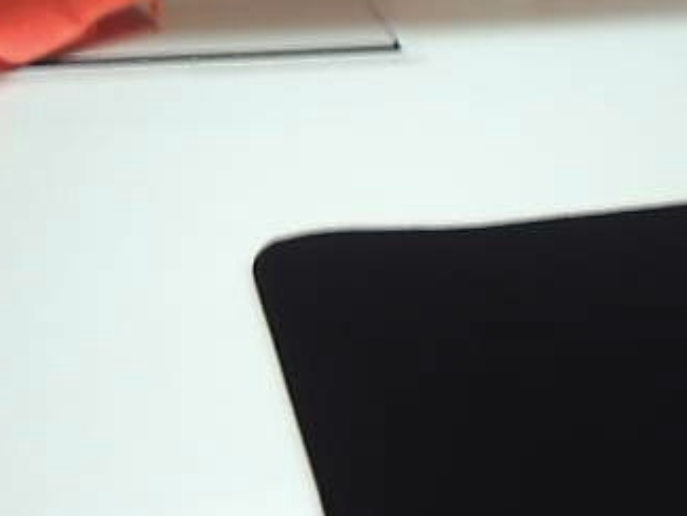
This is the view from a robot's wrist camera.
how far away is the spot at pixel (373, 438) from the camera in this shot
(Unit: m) ~0.307 m
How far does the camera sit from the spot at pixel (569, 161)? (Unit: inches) ~18.8 in
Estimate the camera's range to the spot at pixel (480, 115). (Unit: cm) ~51.9 cm
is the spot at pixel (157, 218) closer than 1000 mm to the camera yes
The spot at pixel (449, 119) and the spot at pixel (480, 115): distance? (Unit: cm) ~1.8 cm
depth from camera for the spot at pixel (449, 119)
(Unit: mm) ~515 mm
